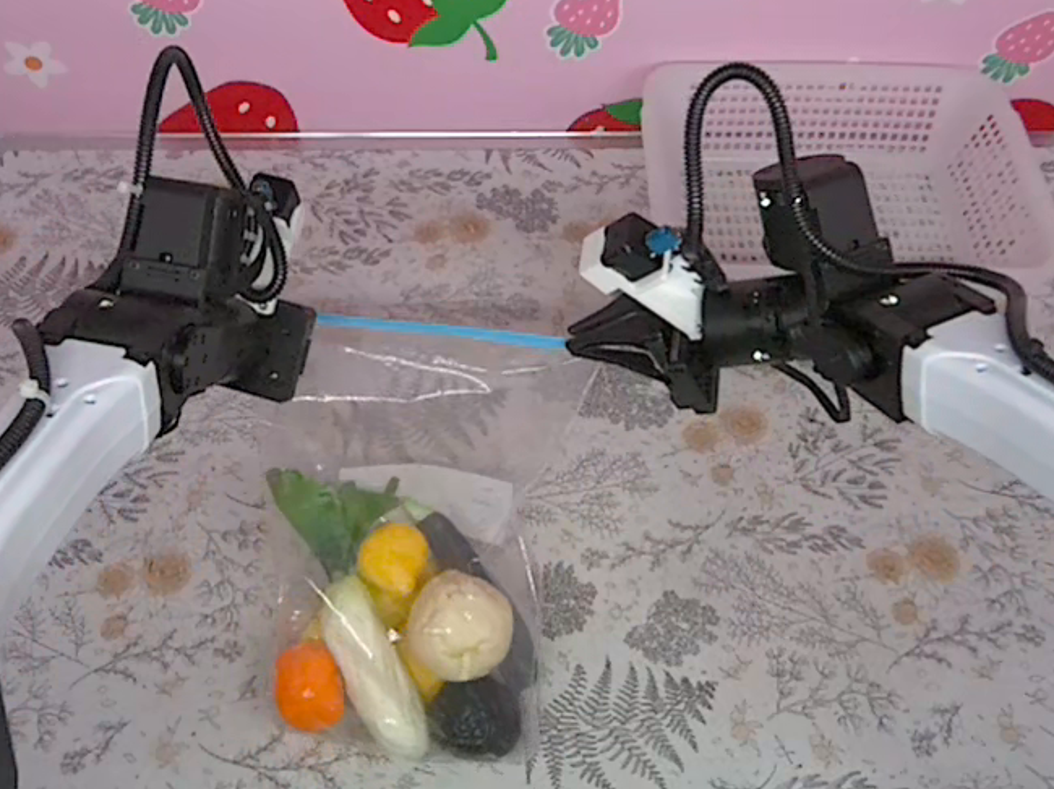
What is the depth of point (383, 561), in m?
0.842
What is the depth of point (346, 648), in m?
0.809
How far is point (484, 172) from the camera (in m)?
1.225
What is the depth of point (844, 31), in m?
1.173
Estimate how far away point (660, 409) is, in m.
1.038
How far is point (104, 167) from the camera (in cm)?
122.9
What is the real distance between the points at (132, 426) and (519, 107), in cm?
73.6
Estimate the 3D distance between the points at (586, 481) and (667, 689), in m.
0.181
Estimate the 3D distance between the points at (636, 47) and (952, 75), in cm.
32.9
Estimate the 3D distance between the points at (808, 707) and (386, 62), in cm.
69.9
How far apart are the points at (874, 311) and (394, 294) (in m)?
0.545
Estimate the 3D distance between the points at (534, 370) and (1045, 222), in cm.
47.0
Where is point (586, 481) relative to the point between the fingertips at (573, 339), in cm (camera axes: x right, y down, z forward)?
2.4, 13.1, 15.3
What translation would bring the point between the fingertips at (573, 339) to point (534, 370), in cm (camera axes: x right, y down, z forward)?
-1.6, 4.3, 22.2
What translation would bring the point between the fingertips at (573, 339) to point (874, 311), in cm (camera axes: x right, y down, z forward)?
15.2, -2.8, -18.3
